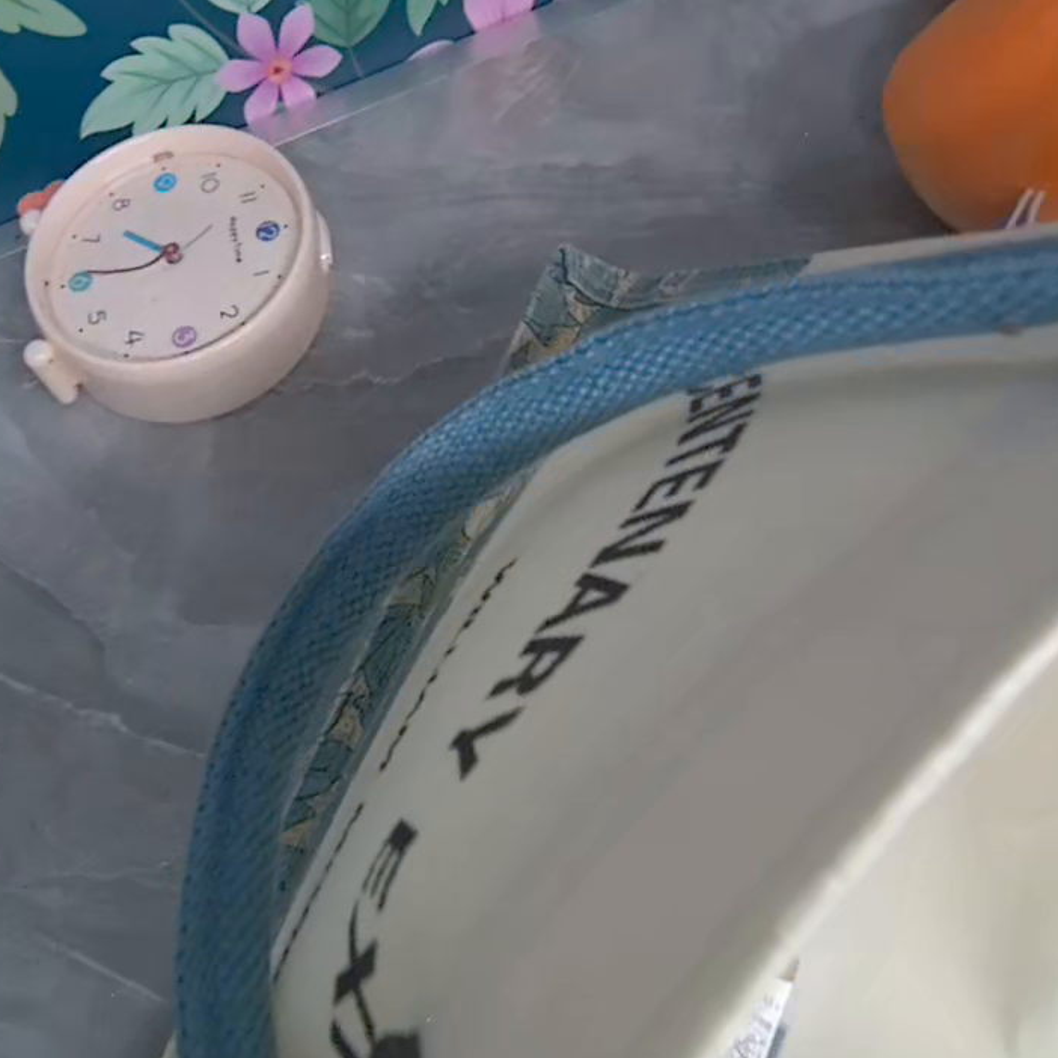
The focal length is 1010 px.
What translation vector, in m, points from the camera to the clock? Axes: x right, y up, z backward.
Answer:
-0.120, 0.110, -0.435
